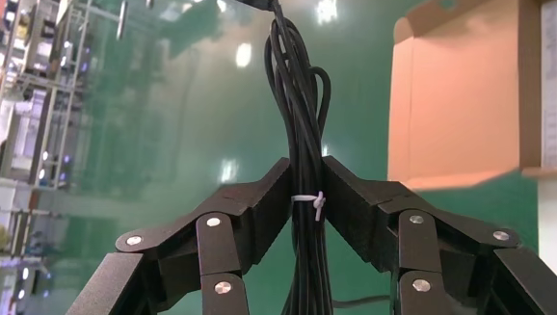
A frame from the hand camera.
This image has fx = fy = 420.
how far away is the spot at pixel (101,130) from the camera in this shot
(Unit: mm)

about 4652 millimeters

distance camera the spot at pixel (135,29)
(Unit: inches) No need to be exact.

about 171 inches

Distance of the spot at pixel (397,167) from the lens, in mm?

about 660 millimeters

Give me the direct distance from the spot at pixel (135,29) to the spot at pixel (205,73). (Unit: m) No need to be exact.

about 1.98 meters

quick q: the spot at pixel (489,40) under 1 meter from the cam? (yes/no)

yes

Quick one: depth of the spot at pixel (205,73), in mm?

about 2829 millimeters

